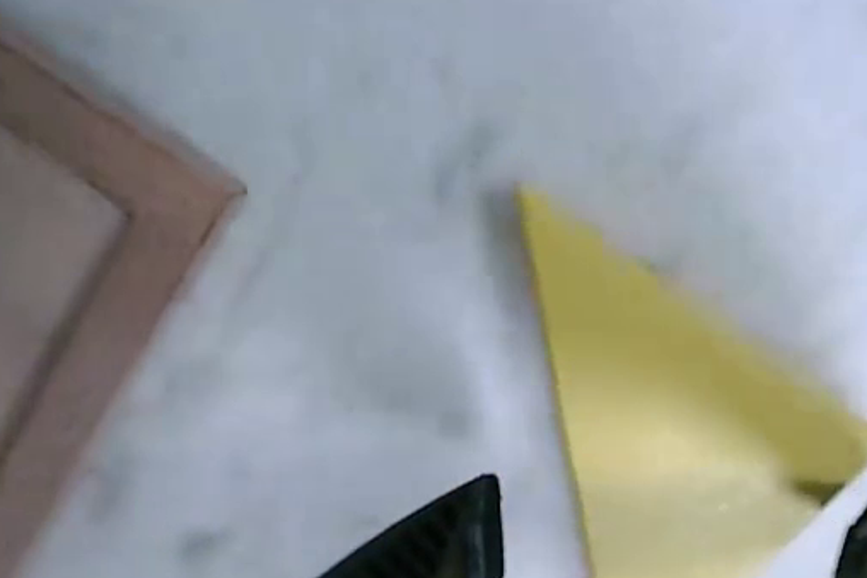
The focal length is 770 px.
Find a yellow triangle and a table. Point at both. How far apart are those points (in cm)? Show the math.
Yellow triangle: at (674, 421), depth ≈ 12.7 cm
Table: at (744, 113), depth ≈ 10.9 cm
Gap across the image ≈ 4.5 cm
Depth gap = 12.7 − 10.9 = 1.8 cm
Distance = √(gap across the image² + depth gap²) = √(4.5² + 1.8²) = 4.8 cm
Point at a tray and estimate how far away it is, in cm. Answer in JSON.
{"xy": [157, 232], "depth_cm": 11.6}
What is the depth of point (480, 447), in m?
0.133
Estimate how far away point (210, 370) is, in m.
0.128
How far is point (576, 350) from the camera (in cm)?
12.2
